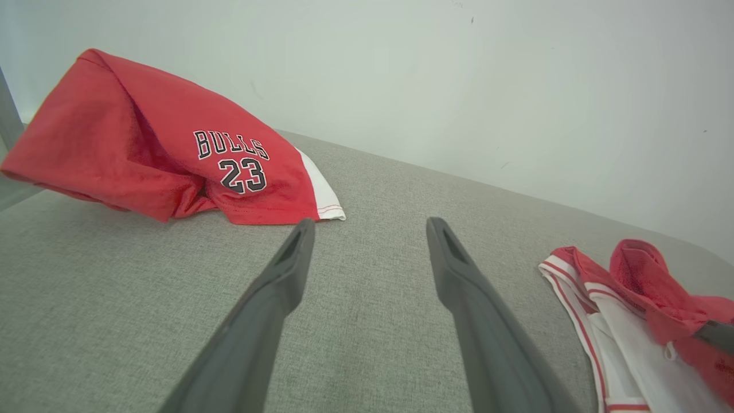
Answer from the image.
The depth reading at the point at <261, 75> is 22.9 in.
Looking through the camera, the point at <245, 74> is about 22.9 in away.
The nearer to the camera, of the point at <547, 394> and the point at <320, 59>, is the point at <547, 394>.
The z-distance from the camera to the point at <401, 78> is 22.1 in.
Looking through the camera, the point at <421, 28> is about 20.2 in away.
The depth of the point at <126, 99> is 8.0 in.
